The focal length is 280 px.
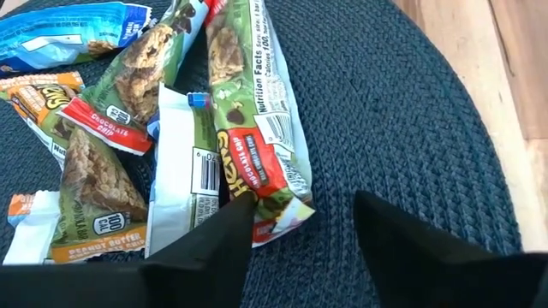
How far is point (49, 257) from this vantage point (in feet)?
0.38

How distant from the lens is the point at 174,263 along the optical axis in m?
0.06

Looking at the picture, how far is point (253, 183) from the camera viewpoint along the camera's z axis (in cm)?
10.1

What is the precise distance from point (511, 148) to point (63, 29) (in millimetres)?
238

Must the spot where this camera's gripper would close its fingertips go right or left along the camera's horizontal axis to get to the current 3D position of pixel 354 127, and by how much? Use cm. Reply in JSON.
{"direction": "right", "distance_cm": 2.3}

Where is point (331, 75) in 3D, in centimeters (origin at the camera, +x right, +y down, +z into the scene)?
(2.6, -3.7, 12.9)

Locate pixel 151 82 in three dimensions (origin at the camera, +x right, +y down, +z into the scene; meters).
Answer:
(-0.061, -0.036, 0.135)

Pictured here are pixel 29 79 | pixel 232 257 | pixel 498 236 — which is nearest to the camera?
pixel 232 257

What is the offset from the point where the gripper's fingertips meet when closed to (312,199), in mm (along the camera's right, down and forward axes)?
(4, 0, 5)

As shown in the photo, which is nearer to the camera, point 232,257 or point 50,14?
point 232,257

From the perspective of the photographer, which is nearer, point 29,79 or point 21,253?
point 21,253

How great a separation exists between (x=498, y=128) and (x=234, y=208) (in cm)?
10.4

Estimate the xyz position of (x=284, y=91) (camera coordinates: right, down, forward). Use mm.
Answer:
(4, -27, 119)

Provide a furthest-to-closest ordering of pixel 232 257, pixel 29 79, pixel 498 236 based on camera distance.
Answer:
pixel 29 79
pixel 498 236
pixel 232 257

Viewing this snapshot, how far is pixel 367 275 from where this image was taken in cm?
10.1

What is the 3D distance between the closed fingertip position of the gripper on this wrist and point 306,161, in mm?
18

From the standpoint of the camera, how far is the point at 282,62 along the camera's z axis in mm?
132

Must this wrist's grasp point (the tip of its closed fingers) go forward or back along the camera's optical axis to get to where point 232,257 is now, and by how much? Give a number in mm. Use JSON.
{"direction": "back", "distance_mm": 35}

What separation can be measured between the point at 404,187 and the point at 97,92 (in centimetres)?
15.1

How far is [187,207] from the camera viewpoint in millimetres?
106

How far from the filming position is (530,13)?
116 millimetres

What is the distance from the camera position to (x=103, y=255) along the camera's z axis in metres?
0.12

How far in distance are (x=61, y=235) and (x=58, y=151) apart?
50mm

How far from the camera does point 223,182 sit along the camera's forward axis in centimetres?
12.0

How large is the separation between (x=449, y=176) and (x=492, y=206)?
0.02 metres

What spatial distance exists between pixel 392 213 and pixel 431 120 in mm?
52

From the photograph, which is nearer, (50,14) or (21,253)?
(21,253)
